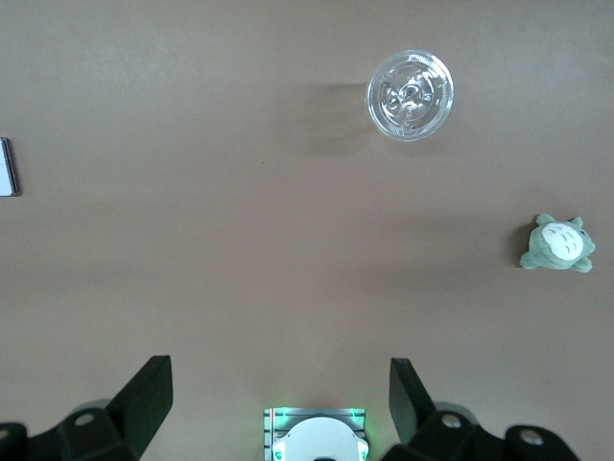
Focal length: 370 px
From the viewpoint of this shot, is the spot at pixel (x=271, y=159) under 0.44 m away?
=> No
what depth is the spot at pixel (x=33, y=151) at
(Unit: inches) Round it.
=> ~22 in
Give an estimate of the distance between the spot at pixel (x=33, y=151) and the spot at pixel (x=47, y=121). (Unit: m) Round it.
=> ~0.05 m
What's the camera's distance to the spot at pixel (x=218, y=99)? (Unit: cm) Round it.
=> ~55 cm
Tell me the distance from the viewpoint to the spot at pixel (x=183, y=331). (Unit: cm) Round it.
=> ~65 cm
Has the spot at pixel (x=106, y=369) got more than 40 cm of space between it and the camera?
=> Yes
